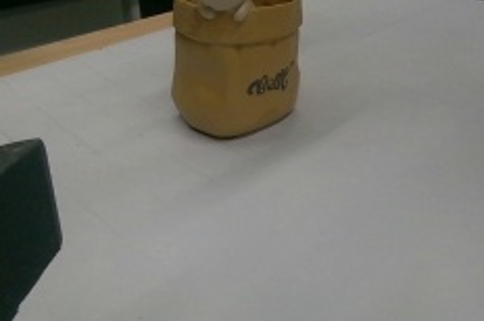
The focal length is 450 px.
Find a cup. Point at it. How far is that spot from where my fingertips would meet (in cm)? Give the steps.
Where the fingertips would meet: pixel (279, 164), depth ≈ 10.8 cm
Cup: pixel (234, 63), depth ≈ 25.5 cm
Ahead = object depth - fingertip depth = 25.5 - 10.8 = 14.7 cm
Right of the fingertips ≈ -1.9 cm
Down from the fingertips ≈ -6.3 cm
Distance = √(ahead² + right² + down²) = √(14.7² + (-1.9)² + (-6.3)²) = 16.1 cm
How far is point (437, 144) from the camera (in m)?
0.284
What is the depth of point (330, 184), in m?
0.248
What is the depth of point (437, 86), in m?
0.349
